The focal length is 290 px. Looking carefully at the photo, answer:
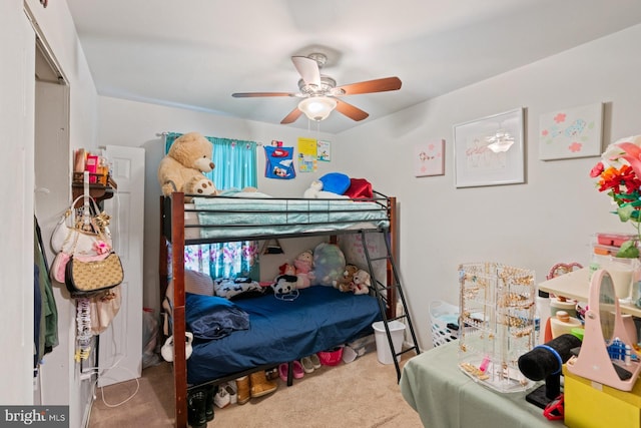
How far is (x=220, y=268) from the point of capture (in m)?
3.10

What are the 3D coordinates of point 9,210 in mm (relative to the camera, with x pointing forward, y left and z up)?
(625, 669, 6)

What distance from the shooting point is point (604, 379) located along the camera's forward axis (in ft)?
2.35

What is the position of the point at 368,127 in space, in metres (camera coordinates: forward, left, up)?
(3.38, -0.55, 1.00)

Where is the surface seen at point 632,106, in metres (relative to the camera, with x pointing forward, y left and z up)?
(1.61, -1.73, 0.59)

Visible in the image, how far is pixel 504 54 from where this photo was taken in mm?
1907

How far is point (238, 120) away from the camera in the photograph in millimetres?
3285

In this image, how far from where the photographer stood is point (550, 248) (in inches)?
76.5

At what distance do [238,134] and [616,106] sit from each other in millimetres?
3099

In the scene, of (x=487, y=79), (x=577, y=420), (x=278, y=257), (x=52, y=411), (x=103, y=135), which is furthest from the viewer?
(x=278, y=257)

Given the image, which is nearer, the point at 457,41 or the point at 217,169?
the point at 457,41

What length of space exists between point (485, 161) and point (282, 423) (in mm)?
2388

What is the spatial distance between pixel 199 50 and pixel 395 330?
270 centimetres

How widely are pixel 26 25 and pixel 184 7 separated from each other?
90 cm

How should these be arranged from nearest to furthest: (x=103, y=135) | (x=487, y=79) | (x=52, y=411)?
(x=52, y=411) → (x=487, y=79) → (x=103, y=135)

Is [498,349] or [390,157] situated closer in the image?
[498,349]

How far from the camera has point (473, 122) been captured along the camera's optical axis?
7.70ft

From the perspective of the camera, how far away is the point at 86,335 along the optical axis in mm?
1669

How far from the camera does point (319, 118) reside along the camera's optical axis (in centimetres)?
210

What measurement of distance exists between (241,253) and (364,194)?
1482mm

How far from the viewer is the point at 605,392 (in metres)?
0.72

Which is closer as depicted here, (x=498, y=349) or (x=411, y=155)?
(x=498, y=349)

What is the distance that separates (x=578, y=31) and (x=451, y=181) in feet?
3.98
